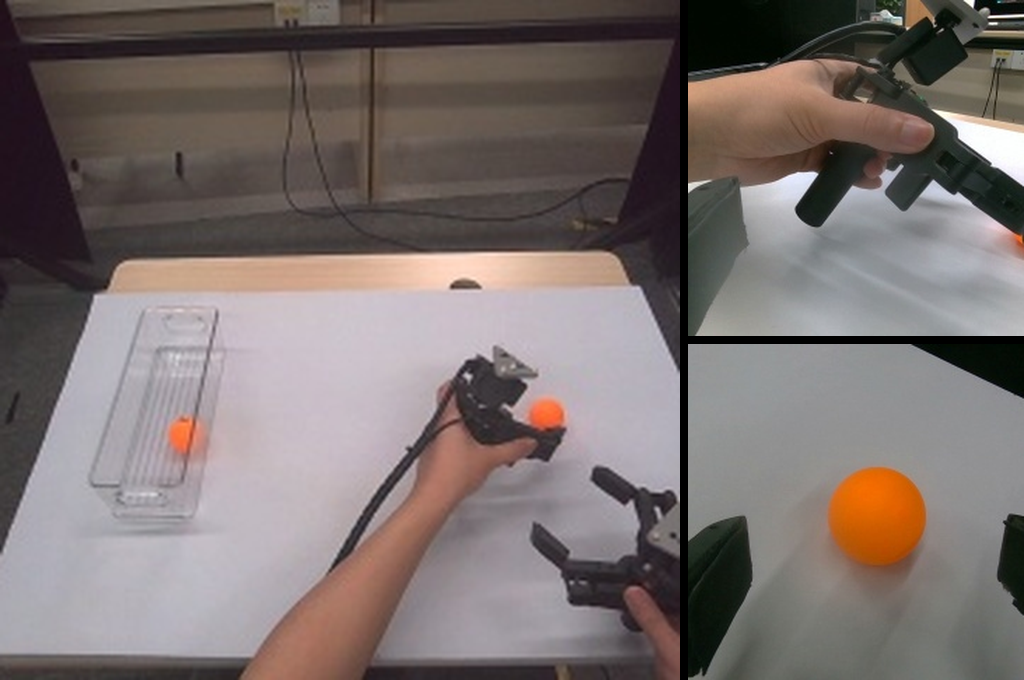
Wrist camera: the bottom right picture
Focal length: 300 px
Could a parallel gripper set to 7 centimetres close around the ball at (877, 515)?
Yes
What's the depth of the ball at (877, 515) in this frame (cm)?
11.0 centimetres
